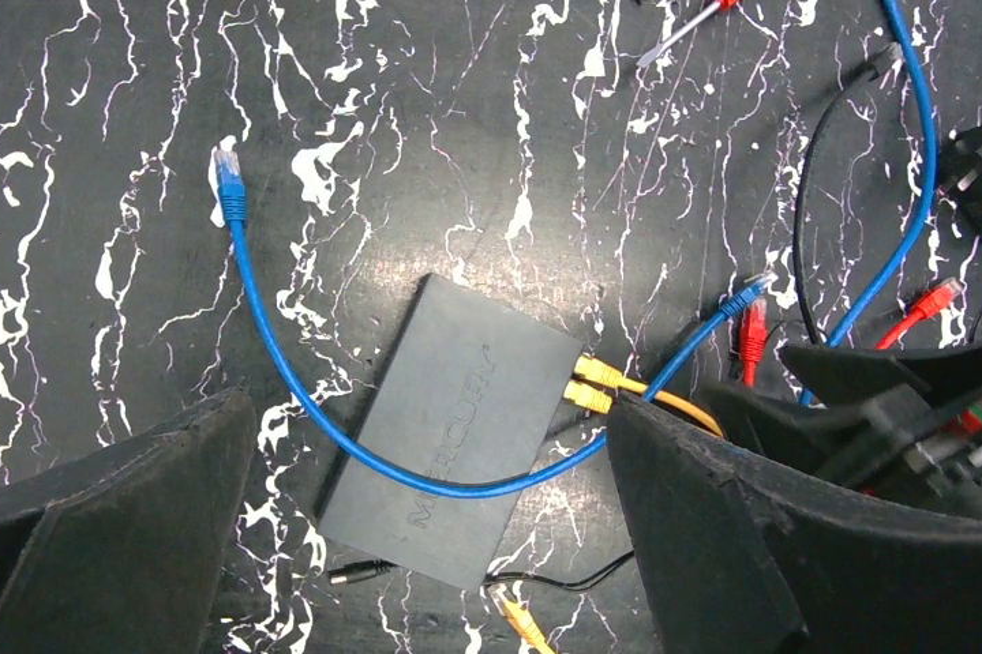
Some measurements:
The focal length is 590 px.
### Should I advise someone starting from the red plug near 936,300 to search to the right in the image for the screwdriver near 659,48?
no

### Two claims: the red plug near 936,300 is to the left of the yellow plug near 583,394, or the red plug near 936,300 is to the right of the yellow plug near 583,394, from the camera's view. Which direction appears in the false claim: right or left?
left

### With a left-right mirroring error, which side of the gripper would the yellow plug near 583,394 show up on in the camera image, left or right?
left

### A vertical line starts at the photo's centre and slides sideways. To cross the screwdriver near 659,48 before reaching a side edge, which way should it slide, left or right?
right

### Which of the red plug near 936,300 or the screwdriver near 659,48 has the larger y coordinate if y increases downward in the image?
the red plug

